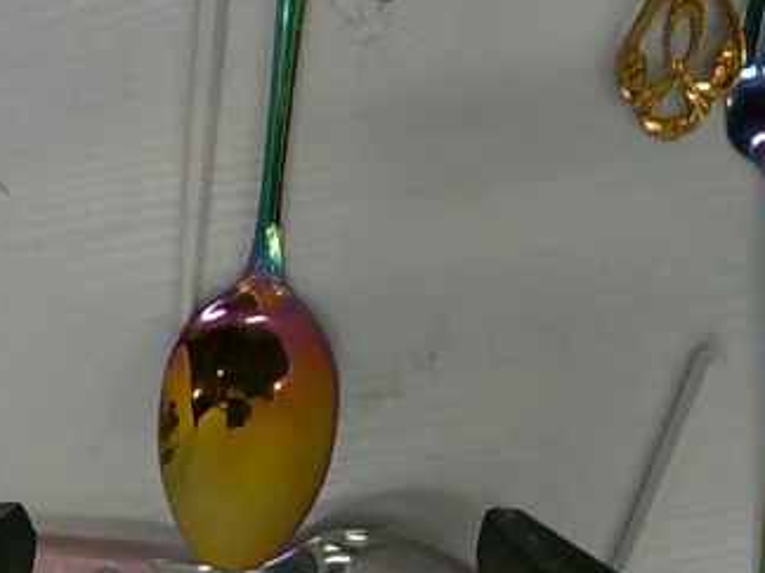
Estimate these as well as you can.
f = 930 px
<question>How far does the rainbow spoon @ (249,420) sit from the gripper fingertips?</question>
<answer>61 mm.</answer>
